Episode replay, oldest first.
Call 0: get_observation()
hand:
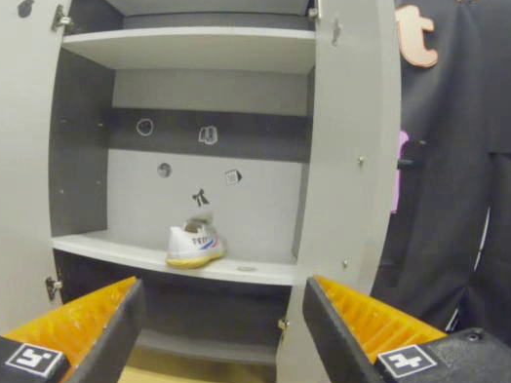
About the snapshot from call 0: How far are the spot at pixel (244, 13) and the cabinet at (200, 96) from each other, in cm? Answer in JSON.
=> {"estimate_cm": 27.7}
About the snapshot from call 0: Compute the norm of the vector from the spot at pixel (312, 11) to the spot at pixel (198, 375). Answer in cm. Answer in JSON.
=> {"estimate_cm": 83.5}
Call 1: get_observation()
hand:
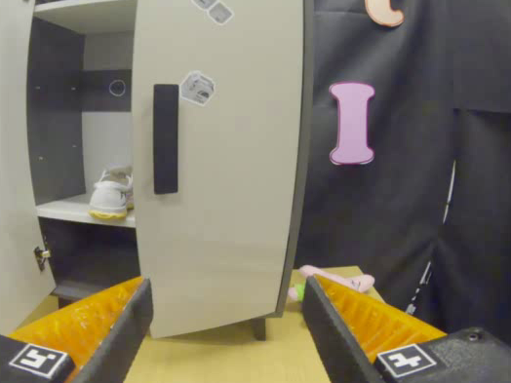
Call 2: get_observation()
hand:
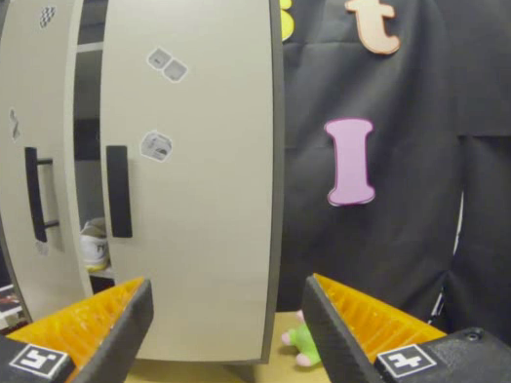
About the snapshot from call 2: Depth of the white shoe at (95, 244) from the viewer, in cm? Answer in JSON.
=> {"estimate_cm": 50.5}
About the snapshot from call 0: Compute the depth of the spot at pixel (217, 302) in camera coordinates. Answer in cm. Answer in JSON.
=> {"estimate_cm": 72.5}
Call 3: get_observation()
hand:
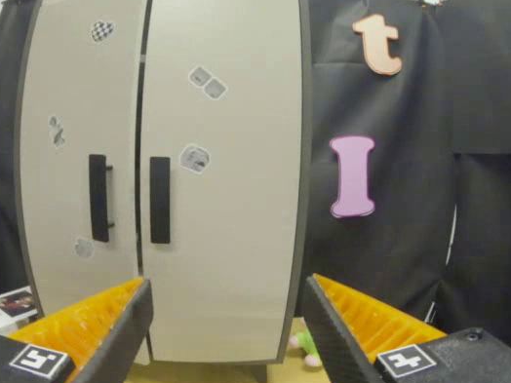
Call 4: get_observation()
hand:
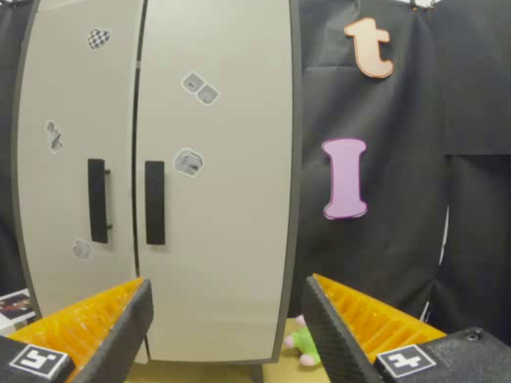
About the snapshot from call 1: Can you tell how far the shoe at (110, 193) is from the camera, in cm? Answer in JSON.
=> {"estimate_cm": 51.3}
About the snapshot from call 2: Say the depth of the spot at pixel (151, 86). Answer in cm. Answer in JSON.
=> {"estimate_cm": 40.1}
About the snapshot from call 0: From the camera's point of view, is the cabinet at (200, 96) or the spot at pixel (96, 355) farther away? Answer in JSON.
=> {"estimate": "cabinet at (200, 96)"}
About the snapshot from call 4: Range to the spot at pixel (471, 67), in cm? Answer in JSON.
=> {"estimate_cm": 89.6}
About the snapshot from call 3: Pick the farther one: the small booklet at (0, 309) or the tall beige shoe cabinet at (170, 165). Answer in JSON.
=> {"estimate": "small booklet"}
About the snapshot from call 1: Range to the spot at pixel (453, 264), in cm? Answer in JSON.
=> {"estimate_cm": 111.9}
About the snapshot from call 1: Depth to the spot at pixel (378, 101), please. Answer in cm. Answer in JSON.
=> {"estimate_cm": 103.1}
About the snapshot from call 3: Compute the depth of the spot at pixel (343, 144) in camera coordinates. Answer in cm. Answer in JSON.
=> {"estimate_cm": 107.6}
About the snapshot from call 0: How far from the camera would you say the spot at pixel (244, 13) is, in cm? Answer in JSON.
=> {"estimate_cm": 67.1}
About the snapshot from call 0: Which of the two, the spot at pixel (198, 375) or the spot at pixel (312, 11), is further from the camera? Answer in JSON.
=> {"estimate": "spot at pixel (198, 375)"}
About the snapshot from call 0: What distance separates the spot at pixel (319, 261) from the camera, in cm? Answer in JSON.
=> {"estimate_cm": 35.9}
